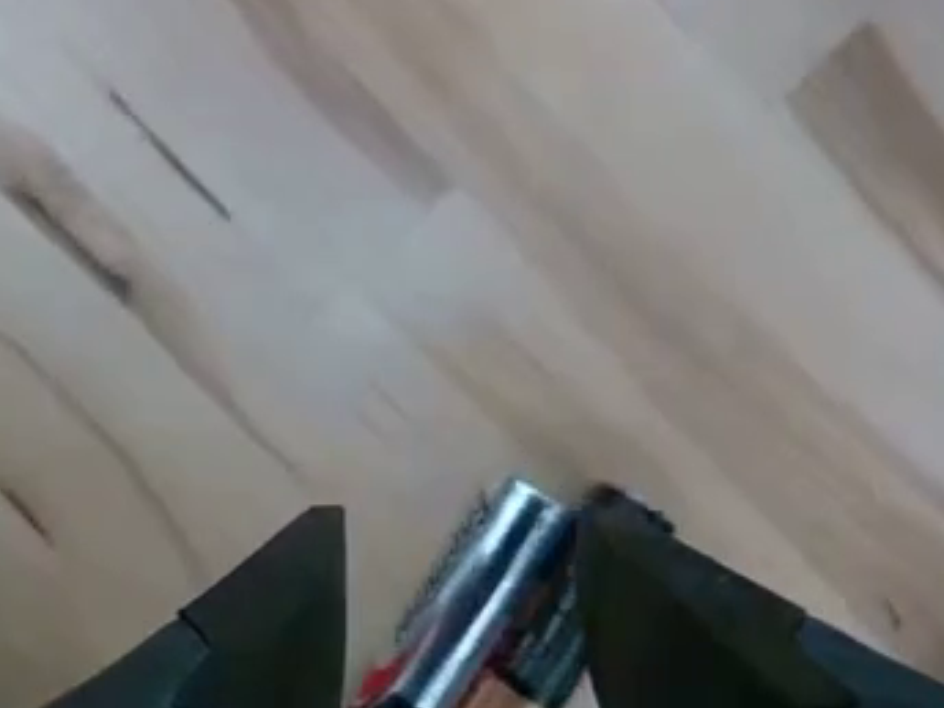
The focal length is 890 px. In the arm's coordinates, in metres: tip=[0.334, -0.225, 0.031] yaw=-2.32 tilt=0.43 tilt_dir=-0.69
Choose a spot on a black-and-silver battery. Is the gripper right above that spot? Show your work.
Black-and-silver battery: at (500, 563)
Where the gripper would land: (446, 523)
Error right in the image ≈ 0.008 m
Error up in the image ≈ -0.005 m
Image right, in the arm's axes = (cos(yaw), sin(yaw)) = (cos(-2.32), sin(-2.32)) = (-0.681, -0.732)
Image up, in the arm's axes = (-sin(yaw), cos(yaw)) = (0.732, -0.681)
Move = error right × image right + error up × image up = 0.008 × (-0.681, -0.732) + (-0.005) × (0.732, -0.681) = (-0.009, -0.002) m
Goal = tip + move = (0.334, -0.225) + (-0.009, -0.002) = (0.325, -0.227) m
Distance to move = √((-0.009)² + (-0.002)²) = 0.009 m
Lined up (within 0.02 m)? 0.009 < 0.02, so yes
